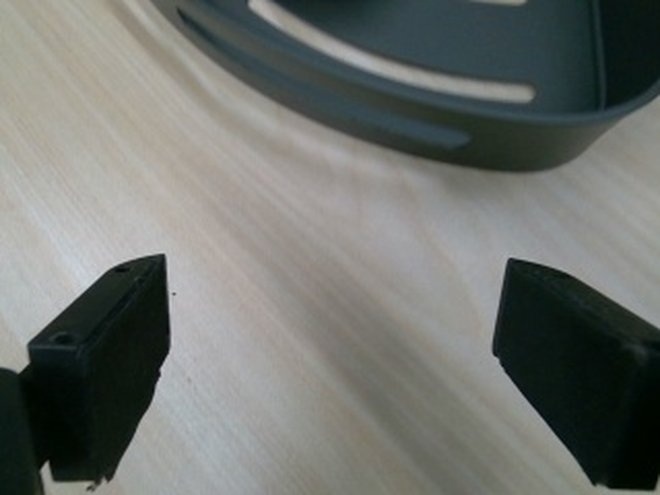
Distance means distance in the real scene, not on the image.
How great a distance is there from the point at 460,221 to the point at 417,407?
0.216 ft

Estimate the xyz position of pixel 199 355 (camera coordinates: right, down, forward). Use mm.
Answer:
(-48, 39, 159)

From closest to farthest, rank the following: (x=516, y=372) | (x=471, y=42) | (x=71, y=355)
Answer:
(x=71, y=355) < (x=516, y=372) < (x=471, y=42)

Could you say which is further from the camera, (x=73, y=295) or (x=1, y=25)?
(x=1, y=25)

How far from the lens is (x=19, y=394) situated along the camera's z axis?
56 mm

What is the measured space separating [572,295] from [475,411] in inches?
3.40

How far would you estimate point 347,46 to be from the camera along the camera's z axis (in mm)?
174

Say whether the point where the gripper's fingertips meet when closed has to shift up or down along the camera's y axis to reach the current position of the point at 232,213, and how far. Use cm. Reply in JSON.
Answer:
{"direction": "up", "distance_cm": 2.1}

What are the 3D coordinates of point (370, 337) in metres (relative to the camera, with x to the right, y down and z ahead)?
(0.014, 0.031, 0.158)

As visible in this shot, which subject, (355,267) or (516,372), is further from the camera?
(355,267)

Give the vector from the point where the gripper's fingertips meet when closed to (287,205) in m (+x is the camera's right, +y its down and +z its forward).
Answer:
(-0.014, -0.024, 0.054)

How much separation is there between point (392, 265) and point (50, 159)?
0.143 m

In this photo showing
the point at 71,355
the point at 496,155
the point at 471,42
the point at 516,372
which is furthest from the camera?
the point at 471,42

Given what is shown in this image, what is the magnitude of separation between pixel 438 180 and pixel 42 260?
15.5cm

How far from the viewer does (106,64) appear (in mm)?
179

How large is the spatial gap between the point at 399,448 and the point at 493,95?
0.129 metres

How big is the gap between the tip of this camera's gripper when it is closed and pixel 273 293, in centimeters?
5.3

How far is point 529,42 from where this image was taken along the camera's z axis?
0.561ft

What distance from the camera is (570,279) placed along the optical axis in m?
0.088

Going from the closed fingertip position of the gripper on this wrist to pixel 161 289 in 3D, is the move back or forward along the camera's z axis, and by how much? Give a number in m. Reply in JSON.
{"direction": "back", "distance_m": 0.024}

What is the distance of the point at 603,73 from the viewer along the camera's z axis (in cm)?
16.4

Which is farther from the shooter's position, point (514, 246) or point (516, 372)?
point (514, 246)

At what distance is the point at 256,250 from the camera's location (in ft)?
0.539

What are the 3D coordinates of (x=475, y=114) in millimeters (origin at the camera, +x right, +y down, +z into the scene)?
(40, -37, 130)

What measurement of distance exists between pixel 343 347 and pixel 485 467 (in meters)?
0.059

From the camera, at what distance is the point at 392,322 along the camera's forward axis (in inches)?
6.25

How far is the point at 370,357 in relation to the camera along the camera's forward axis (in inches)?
6.19
